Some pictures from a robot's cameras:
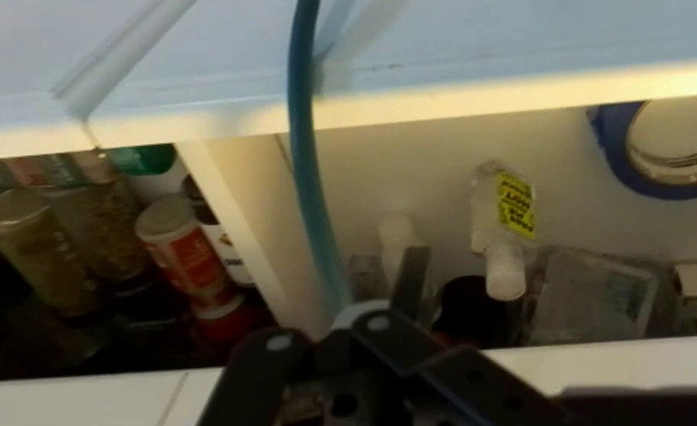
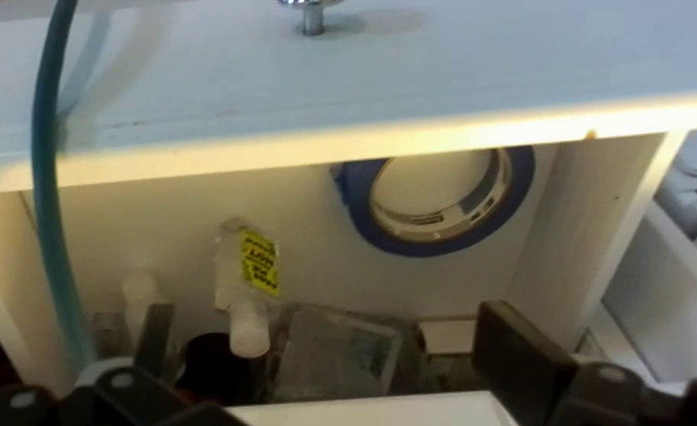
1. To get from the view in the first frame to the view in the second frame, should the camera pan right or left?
Right.
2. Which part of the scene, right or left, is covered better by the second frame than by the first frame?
Right.
